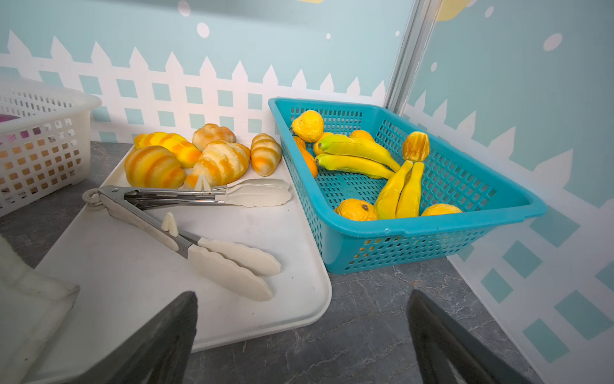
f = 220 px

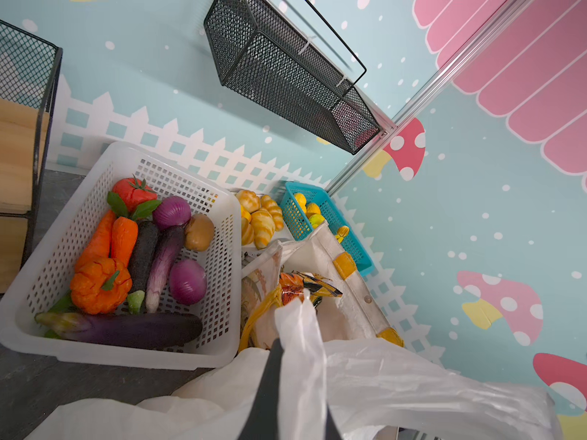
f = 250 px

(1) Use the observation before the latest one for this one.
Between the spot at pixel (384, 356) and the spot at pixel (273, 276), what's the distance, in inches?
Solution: roughly 4.8 inches
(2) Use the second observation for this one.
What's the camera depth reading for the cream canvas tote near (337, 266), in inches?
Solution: roughly 18.6 inches
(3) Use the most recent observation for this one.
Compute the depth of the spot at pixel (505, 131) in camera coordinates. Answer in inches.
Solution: roughly 26.2 inches
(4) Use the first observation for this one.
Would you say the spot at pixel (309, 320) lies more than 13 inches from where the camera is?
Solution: no
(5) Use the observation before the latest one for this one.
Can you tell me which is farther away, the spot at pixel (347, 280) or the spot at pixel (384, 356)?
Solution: the spot at pixel (347, 280)
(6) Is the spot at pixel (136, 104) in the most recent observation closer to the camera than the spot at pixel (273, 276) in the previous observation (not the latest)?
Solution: no
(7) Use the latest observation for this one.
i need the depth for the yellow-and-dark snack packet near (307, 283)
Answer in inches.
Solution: roughly 15.5 inches
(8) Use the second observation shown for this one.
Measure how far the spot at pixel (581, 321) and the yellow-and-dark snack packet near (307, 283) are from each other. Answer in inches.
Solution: roughly 25.2 inches
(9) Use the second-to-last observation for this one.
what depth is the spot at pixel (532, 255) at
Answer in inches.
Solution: roughly 9.5 inches
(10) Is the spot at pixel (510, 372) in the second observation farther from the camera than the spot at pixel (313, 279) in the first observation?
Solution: yes
